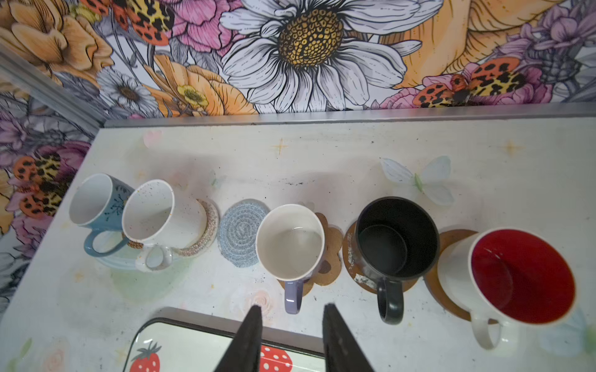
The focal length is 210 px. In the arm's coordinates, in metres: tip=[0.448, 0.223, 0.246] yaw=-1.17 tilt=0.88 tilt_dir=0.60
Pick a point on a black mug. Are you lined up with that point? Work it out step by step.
Black mug: pixel (396, 235)
Spot straight below the gripper: (326, 297)
Error right in the picture: about 0.105 m
Error up in the picture: about 0.076 m
Picture right, in the arm's axes = (cos(yaw), sin(yaw)) = (cos(-1.17), sin(-1.17)) = (0.390, -0.921)
Picture up, in the arm's axes = (-sin(yaw), cos(yaw)) = (0.921, 0.390)
Move = error right * picture right + error up * picture up = 0.105 * (0.390, -0.921) + 0.076 * (0.921, 0.390) = (0.111, -0.067) m
New position = tip + move = (0.448, 0.223) + (0.111, -0.067) = (0.559, 0.156) m
Distance to move = sqrt(0.111^2 + (-0.067)^2) = 0.130 m
Lined up (within 0.02 m)? 0.130 >= 0.02, so no
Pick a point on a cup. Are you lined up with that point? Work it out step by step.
Cup: pixel (301, 225)
Spot straight below the gripper: (326, 297)
Error right in the picture: about -0.031 m
Error up in the picture: about 0.094 m
Picture right, in the arm's axes = (cos(yaw), sin(yaw)) = (cos(-1.17), sin(-1.17)) = (0.390, -0.921)
Picture up, in the arm's axes = (-sin(yaw), cos(yaw)) = (0.921, 0.390)
Move = error right * picture right + error up * picture up = -0.031 * (0.390, -0.921) + 0.094 * (0.921, 0.390) = (0.074, 0.065) m
New position = tip + move = (0.448, 0.223) + (0.074, 0.065) = (0.522, 0.288) m
Distance to move = sqrt(0.074^2 + 0.065^2) = 0.098 m
Lined up (within 0.02 m)? 0.098 >= 0.02, so no
